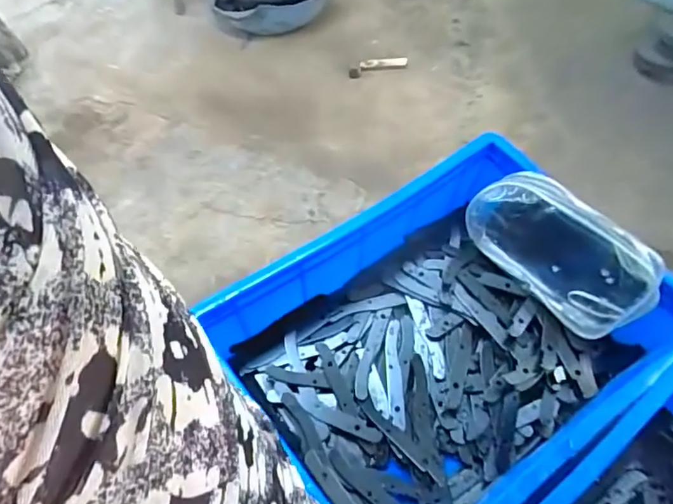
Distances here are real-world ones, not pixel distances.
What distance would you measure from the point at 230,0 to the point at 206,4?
0.556 ft

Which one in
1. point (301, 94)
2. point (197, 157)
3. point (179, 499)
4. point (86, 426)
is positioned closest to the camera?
point (86, 426)

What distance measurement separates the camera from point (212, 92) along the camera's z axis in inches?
74.59

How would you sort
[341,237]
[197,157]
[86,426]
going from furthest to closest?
[197,157] → [341,237] → [86,426]

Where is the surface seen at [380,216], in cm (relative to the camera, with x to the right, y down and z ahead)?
(4.7, -3.9, 53.4)

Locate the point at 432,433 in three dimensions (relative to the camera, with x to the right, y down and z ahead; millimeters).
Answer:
(99, 189, 519)

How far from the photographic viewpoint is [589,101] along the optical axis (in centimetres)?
181.4

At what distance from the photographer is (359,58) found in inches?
77.59

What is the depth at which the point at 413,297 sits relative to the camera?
591 millimetres

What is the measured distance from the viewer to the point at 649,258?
49.5 centimetres

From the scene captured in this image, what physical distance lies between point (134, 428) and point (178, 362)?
0.026 metres

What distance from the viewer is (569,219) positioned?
0.505 m

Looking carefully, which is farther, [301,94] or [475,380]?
[301,94]

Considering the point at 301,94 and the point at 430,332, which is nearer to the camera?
the point at 430,332

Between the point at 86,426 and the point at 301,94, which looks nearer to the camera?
the point at 86,426

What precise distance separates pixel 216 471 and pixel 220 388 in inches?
0.95

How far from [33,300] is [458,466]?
0.505 metres

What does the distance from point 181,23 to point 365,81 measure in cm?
100.0

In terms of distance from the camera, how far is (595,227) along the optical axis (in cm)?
49.6

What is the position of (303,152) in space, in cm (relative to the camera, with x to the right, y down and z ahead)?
(-12.3, -36.6, 182.0)

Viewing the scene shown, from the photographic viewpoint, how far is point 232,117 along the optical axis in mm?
1842

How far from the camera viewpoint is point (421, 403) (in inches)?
20.78

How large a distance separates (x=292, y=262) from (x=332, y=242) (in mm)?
51
